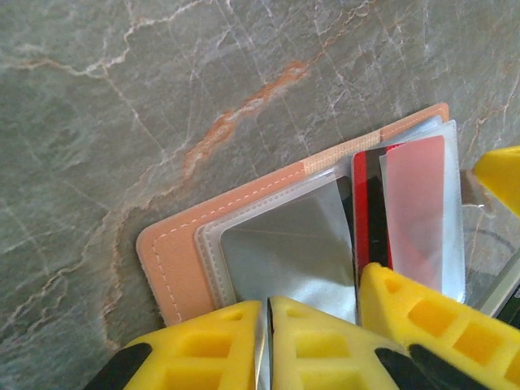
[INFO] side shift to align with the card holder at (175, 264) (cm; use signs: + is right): -2
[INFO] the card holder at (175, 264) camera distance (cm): 8
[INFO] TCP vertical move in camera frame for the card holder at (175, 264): up
